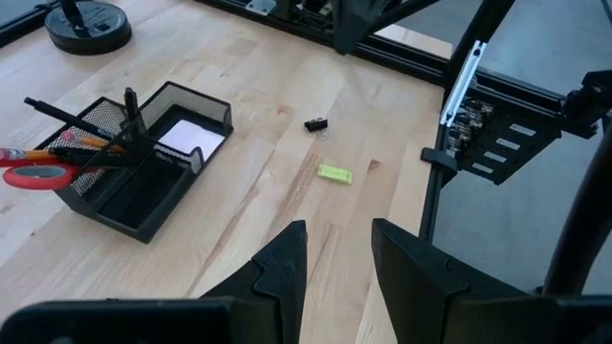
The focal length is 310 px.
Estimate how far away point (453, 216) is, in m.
1.470
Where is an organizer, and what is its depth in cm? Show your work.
Pixel: (128, 195)
Endpoints: (86, 215), (183, 87)
Size in pixels = sqrt((183 - 86)**2 + (215 - 87)**2) = 161 px
True size ~ 21.2 cm
Distance from the camera = focal length * true size / size in pixels = 310 * 21.2 / 161 = 40.8 cm
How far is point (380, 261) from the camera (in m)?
0.095
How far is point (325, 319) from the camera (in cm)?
33.7
